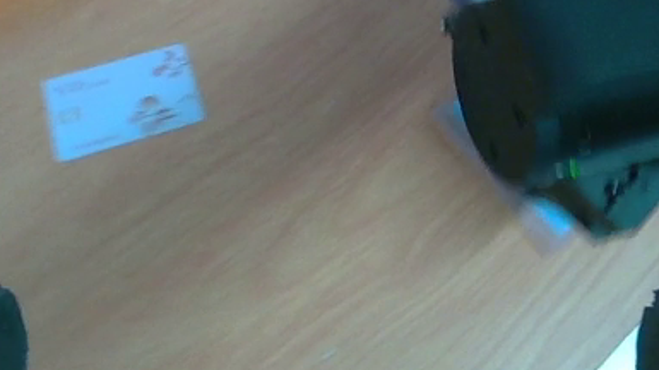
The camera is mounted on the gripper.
Please tell me how long the blue card at (103, 107) is. I need it in inches.
3.4
